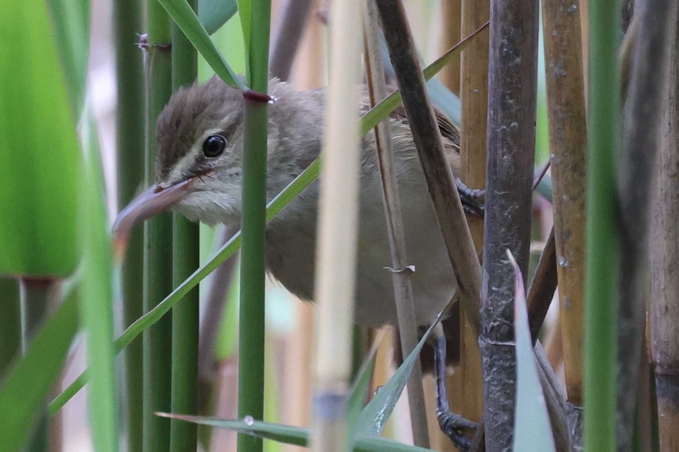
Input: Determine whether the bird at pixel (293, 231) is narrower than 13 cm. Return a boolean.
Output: true
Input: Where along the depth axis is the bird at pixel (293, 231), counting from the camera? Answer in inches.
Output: 12.0 in.
